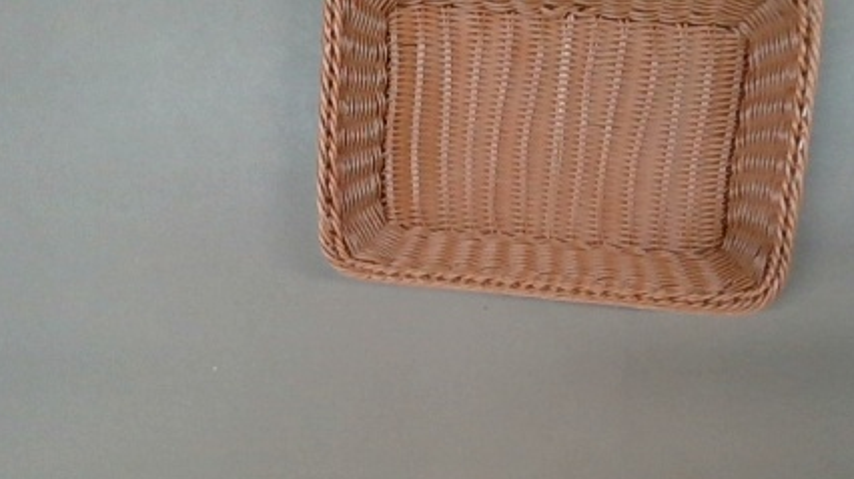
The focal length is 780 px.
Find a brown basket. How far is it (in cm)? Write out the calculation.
Location: (562, 121)
Edges: (321, 101), (806, 142)
Size in the image = sqrt((806 - 321)**2 + (142 - 101)**2) = 487 px
True size ~ 34.3 cm
Depth = focal length * true size / size in the image = 780 * 34.3 / 487 = 54.9 cm
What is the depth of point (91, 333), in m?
0.66
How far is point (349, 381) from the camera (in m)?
0.66
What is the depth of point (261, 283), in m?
0.65
